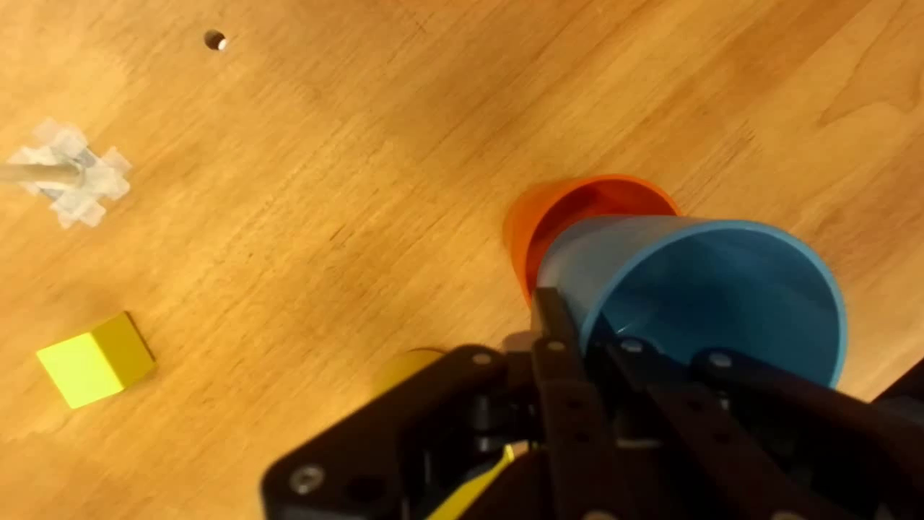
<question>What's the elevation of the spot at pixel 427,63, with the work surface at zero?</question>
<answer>Its height is 0.000 m.</answer>
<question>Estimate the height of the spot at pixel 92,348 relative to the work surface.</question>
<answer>Its height is 0.029 m.</answer>
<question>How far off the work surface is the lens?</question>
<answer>It's 0.293 m up.</answer>
